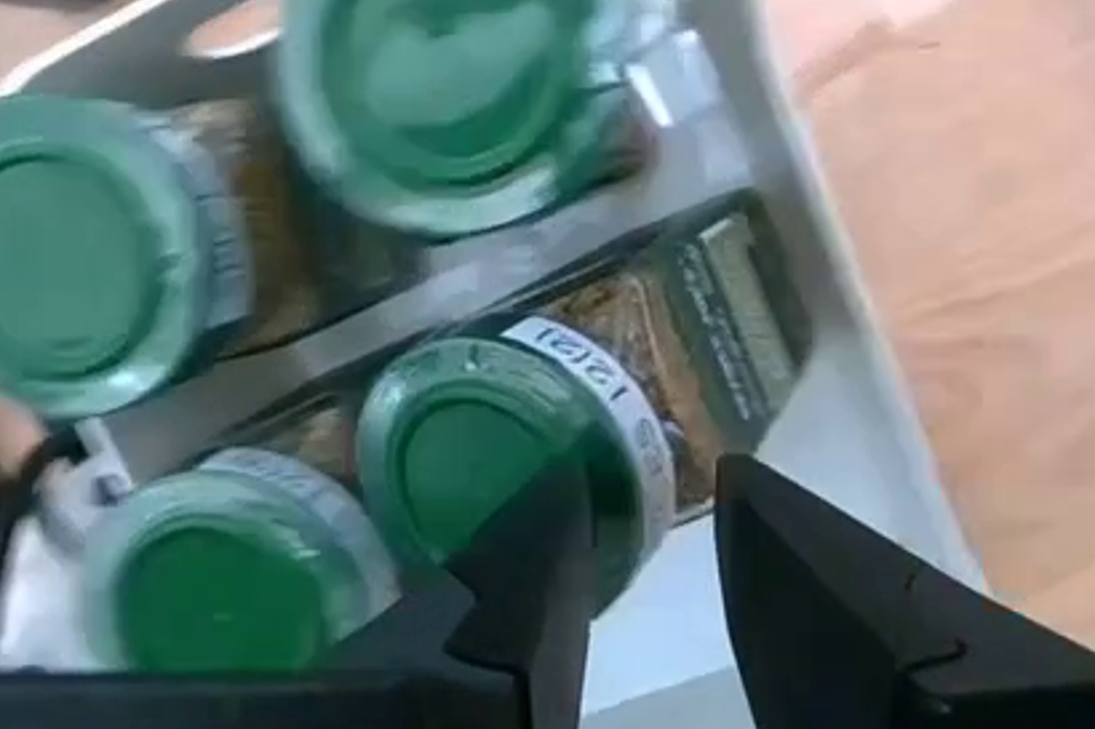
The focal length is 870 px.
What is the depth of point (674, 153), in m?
0.21
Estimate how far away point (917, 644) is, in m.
0.06
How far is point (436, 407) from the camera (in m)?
0.11
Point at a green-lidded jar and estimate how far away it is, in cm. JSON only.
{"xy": [452, 49], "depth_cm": 10.5}
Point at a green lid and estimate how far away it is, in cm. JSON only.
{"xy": [60, 247], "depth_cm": 11.4}
